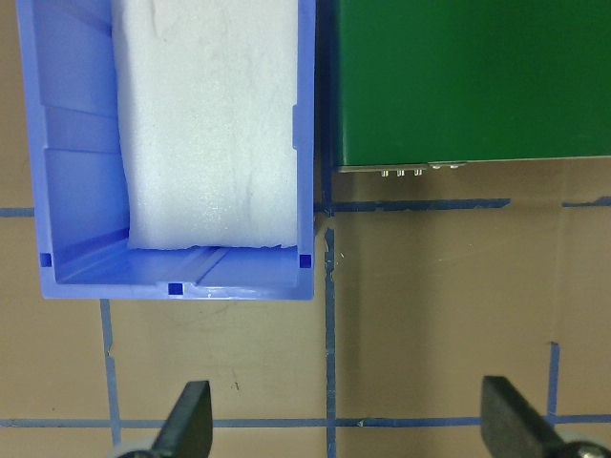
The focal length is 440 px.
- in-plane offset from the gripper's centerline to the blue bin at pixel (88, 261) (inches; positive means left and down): [7.7, -0.3]
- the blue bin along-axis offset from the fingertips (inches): 8.2
